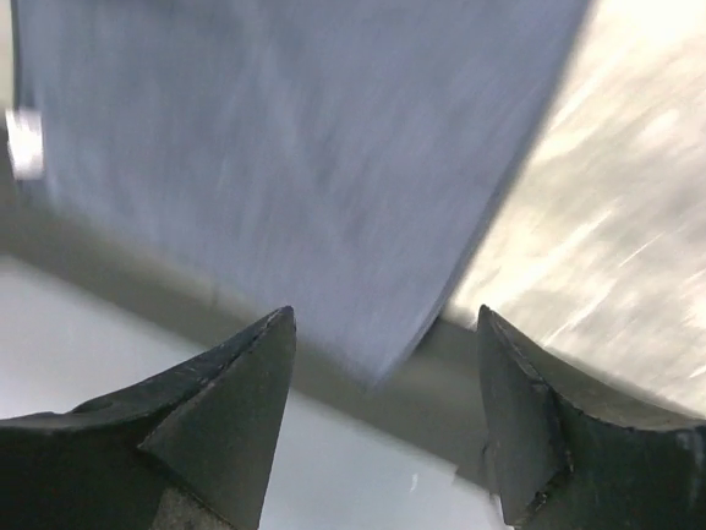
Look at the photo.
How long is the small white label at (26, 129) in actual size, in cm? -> approx. 4.8 cm
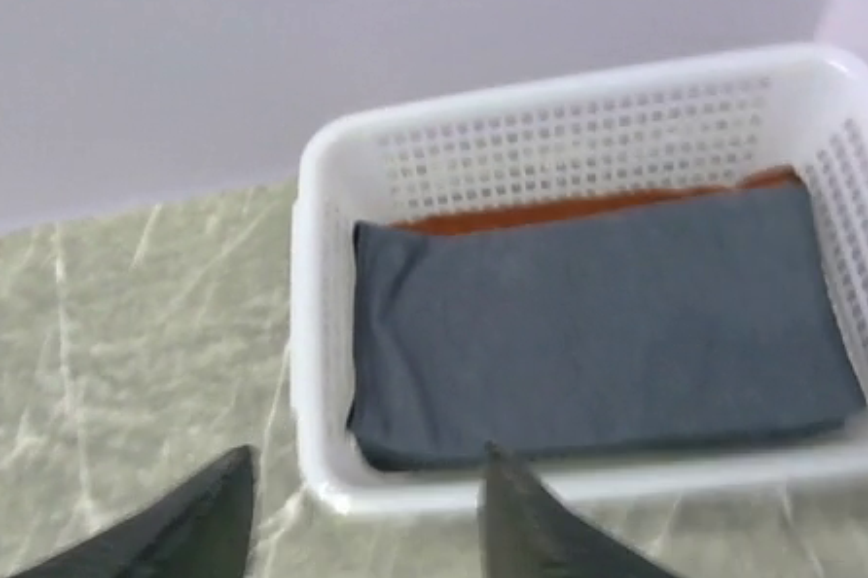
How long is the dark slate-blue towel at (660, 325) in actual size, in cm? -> approx. 28.5 cm
